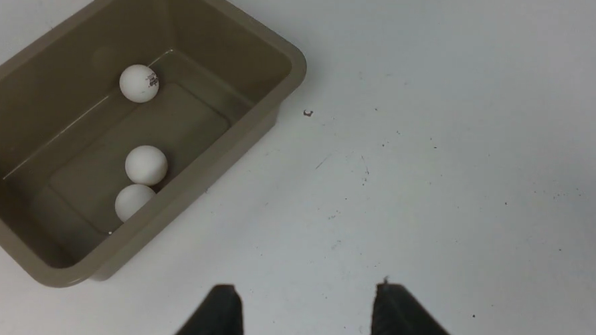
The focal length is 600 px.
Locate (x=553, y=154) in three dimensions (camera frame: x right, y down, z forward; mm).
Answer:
(256, -13, 611)

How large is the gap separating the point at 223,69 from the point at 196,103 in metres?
0.047

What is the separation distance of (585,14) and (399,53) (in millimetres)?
229

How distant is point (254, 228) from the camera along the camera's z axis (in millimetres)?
572

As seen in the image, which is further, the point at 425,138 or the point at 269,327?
the point at 425,138

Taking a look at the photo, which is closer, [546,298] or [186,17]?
[546,298]

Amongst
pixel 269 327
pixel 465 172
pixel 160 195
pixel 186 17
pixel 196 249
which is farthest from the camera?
pixel 186 17

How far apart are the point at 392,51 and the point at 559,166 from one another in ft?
0.716

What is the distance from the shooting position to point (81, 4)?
0.604 meters

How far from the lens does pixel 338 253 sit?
55.6 centimetres

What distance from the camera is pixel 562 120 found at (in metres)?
0.633

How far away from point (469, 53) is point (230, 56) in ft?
0.881

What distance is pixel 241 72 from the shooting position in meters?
0.631

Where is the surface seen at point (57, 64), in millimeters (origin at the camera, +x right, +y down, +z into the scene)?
(-236, -101, 593)

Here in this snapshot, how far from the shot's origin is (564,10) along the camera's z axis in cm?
71.8

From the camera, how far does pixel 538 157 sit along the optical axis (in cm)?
60.9

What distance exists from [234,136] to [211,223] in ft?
0.339

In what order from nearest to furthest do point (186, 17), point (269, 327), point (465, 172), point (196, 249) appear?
point (269, 327) < point (196, 249) < point (465, 172) < point (186, 17)

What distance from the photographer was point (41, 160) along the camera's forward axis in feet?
2.024

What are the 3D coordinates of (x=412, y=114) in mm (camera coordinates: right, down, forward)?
(121, -56, 640)

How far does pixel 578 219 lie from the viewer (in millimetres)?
572

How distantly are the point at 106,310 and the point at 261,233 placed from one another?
0.153 meters

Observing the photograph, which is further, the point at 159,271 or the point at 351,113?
the point at 351,113
